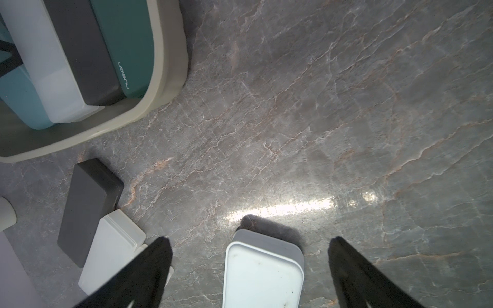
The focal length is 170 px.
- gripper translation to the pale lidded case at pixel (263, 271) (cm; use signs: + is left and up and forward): (-1.7, -10.7, +5.1)
